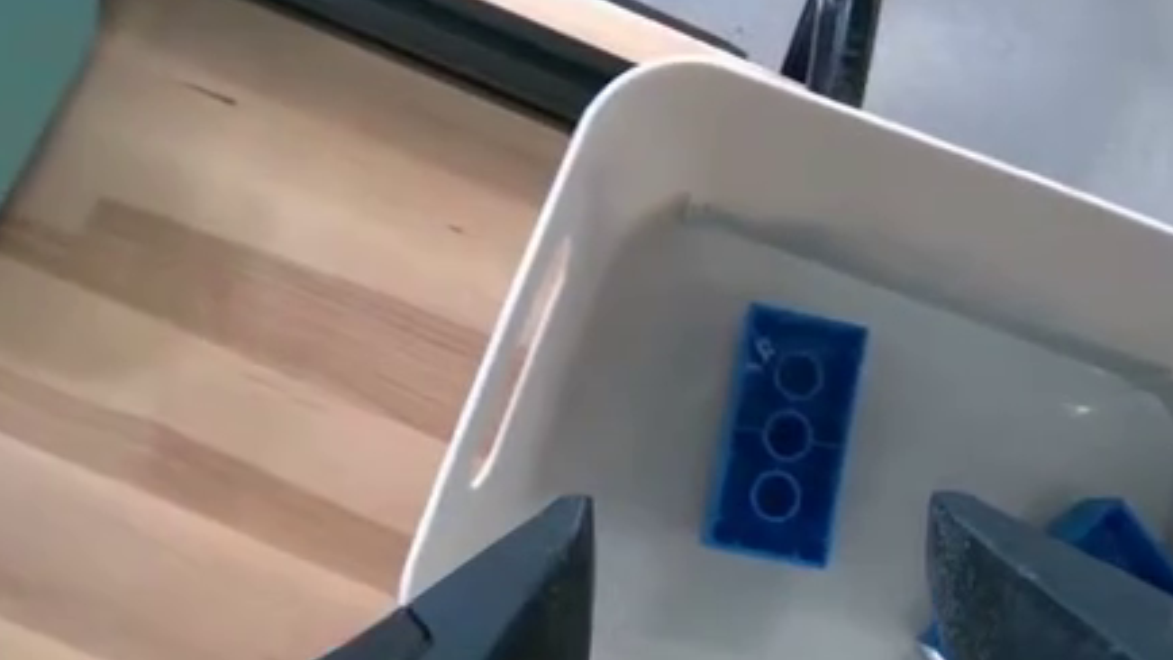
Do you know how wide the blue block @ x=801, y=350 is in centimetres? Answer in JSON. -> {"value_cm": 3.3}
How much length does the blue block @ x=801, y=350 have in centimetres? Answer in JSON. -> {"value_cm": 6.6}
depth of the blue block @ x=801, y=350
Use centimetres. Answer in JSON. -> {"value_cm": 24.0}
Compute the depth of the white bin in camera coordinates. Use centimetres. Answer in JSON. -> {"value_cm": 25.9}
